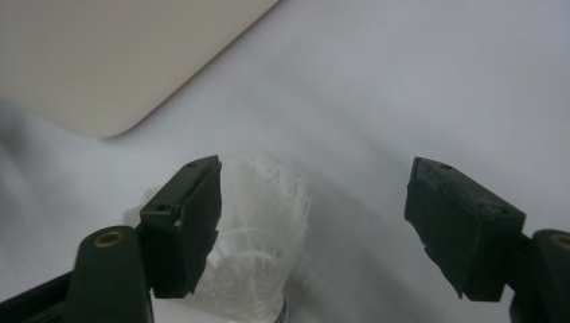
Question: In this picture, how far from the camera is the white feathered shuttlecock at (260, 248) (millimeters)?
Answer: The camera sees the white feathered shuttlecock at (260, 248) at a depth of 133 millimeters.

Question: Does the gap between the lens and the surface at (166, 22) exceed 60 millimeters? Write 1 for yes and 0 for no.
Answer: 1

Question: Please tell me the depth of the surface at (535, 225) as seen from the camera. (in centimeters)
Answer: The camera is separated from the surface at (535, 225) by 14.1 centimeters.

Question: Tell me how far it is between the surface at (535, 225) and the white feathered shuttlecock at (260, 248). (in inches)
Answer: The estimated distance from the white feathered shuttlecock at (260, 248) to the surface at (535, 225) is 5.3 inches.

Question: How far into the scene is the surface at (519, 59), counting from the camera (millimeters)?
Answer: The estimated depth of the surface at (519, 59) from the camera is 176 millimeters.

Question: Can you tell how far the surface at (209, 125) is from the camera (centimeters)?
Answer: The surface at (209, 125) sits 18.7 centimeters from the camera.

